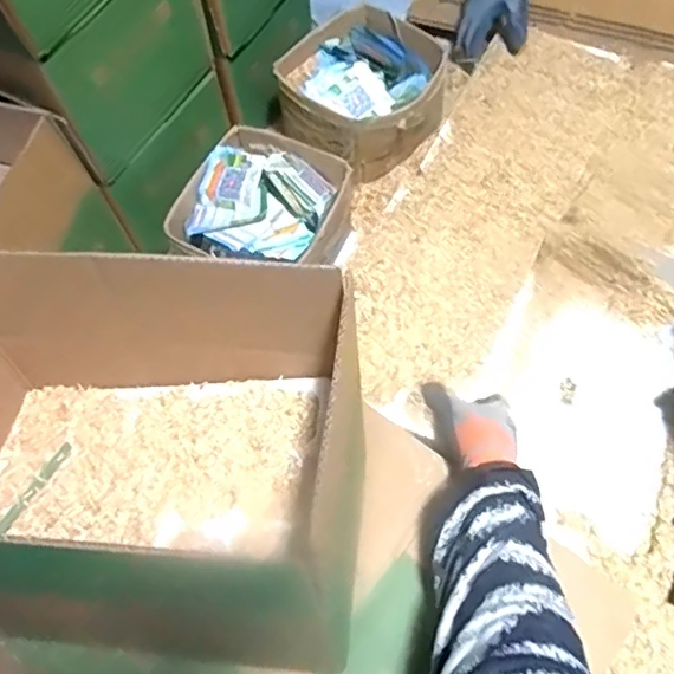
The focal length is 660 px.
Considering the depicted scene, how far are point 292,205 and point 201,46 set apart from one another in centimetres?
19.8

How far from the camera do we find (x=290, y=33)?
2.770 feet

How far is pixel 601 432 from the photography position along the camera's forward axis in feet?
2.356

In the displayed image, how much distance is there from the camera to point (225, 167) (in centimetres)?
73.5

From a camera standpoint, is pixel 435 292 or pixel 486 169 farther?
pixel 486 169

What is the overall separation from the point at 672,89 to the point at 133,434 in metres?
0.784

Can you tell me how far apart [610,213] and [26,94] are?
0.622 m

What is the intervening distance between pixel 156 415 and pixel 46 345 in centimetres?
11.0

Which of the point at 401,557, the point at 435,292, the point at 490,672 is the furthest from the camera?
the point at 435,292

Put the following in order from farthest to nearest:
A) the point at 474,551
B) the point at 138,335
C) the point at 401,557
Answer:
the point at 401,557
the point at 138,335
the point at 474,551

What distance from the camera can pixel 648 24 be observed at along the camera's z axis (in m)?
0.940

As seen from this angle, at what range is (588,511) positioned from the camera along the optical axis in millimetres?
675

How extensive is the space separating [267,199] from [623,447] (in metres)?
0.470

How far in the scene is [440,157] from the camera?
80.6 centimetres

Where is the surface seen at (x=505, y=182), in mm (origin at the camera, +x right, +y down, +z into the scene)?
(201, -184, 782)

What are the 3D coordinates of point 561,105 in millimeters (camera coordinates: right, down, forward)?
(287, -296, 838)

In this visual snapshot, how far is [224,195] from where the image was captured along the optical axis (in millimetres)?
728

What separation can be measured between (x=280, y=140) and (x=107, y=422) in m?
0.394

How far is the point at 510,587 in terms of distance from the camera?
17.19 inches

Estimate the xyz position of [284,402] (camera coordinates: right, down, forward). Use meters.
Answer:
(-0.041, 0.051, 0.513)

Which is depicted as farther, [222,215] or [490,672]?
[222,215]

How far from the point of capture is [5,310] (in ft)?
1.703
